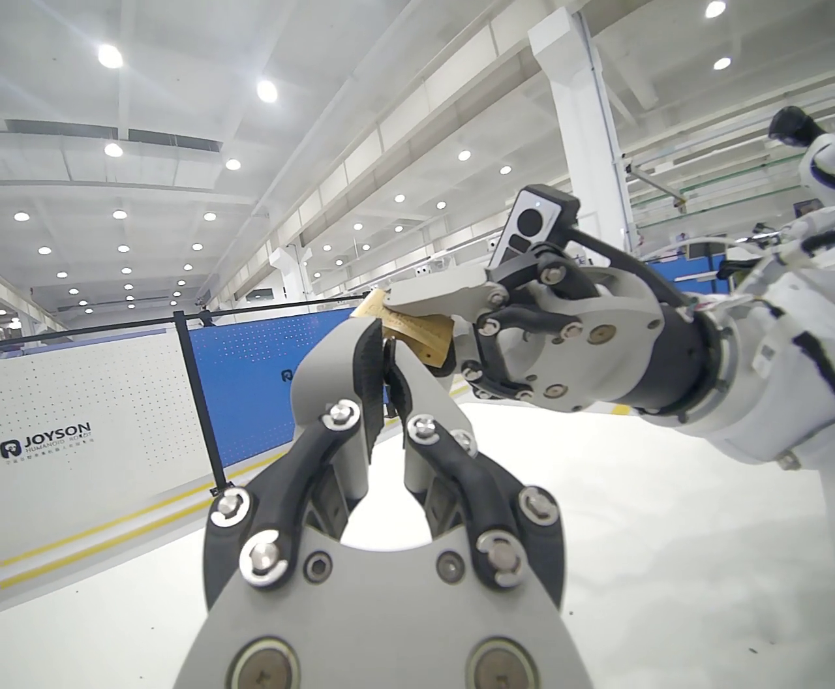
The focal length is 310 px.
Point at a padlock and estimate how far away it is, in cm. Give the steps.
Position in the image: (426, 337)
Edge pixels: (367, 295), (449, 349)
Apparent size = sqrt((449 - 367)^2 + (349 - 295)^2) = 98 px
Physical size ≈ 4.6 cm
Distance from the camera = focal length * physical size / apparent size = 310 * 4.6 / 98 = 14.6 cm
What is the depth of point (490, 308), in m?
0.137
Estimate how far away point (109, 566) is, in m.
1.336
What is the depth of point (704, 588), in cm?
20.9
